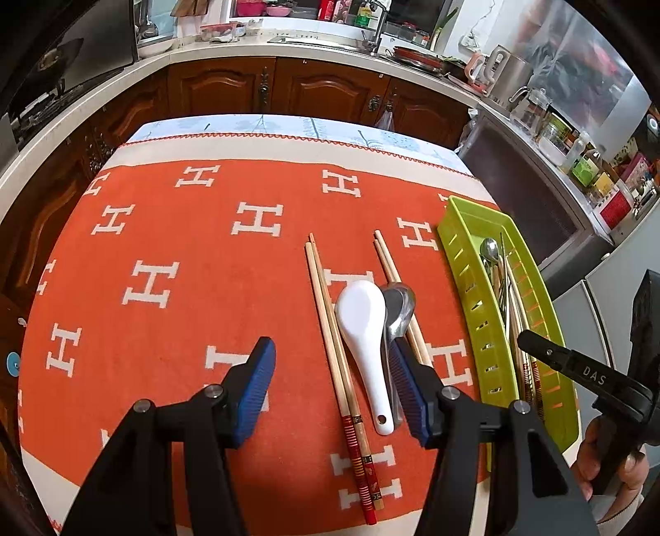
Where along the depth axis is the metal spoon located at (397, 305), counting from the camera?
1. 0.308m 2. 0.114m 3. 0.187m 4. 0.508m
3
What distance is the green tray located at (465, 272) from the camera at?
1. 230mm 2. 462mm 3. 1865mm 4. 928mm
1
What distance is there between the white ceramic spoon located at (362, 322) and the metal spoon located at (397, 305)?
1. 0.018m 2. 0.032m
2
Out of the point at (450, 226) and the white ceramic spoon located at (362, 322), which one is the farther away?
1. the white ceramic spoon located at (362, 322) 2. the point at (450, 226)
2
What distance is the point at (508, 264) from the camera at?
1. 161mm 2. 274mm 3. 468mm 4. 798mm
2
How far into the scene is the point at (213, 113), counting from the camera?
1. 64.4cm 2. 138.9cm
1
